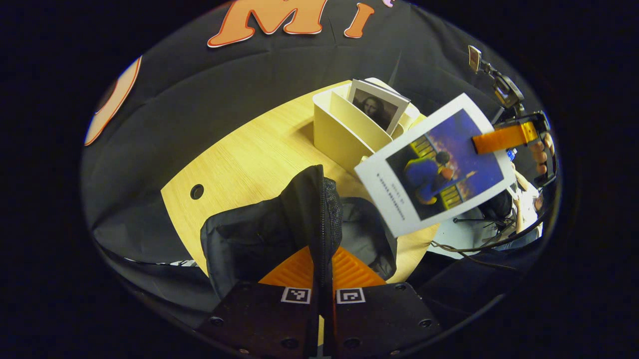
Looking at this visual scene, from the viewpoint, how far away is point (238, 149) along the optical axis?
0.510 m

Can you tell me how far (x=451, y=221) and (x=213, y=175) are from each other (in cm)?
187.2

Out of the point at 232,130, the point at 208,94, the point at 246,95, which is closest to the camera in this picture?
the point at 208,94

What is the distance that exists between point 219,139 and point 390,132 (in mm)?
611

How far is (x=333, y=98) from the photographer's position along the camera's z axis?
0.403 metres

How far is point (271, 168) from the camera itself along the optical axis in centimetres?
47.8

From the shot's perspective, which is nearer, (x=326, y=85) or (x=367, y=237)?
(x=367, y=237)

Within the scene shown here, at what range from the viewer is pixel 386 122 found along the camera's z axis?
0.402 metres

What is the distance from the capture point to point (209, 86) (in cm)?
28.8

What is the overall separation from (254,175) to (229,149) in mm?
174

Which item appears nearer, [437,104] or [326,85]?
[326,85]

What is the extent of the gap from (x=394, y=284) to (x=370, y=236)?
299mm

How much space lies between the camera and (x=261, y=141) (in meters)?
0.530

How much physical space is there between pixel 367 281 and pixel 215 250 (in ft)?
1.101

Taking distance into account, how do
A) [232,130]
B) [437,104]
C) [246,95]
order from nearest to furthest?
[246,95] → [232,130] → [437,104]

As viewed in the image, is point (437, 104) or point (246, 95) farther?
point (437, 104)

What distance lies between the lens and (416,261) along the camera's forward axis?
34.9 cm

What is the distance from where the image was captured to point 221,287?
21.9 centimetres

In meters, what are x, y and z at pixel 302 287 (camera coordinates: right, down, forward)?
(-0.009, 0.067, 0.071)

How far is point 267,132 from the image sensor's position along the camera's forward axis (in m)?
0.553

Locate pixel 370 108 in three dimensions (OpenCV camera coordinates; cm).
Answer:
(15.1, -24.2, 40.0)

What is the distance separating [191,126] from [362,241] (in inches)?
24.26

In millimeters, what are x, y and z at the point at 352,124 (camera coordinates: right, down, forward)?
(98, -188, 425)
